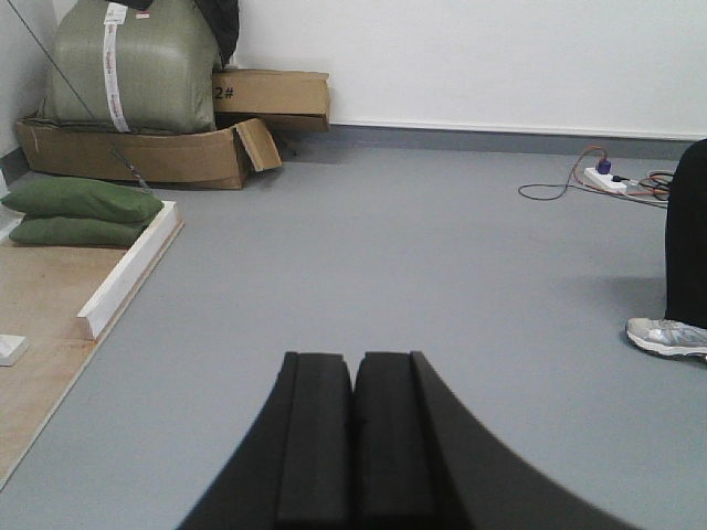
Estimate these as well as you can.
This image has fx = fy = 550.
distance camera to point (631, 154)	2.6 m
depth to point (194, 110)	2.1 m
Distance (point (631, 154), point (348, 113))	1.4 m
camera depth of point (348, 113)	2.6 m
lens-to-point (30, 46) distance	2.3 m
sensor-to-point (607, 265) distance	1.8 m
point (510, 248) range from camera	1.9 m
lens-to-point (561, 254) distance	1.9 m
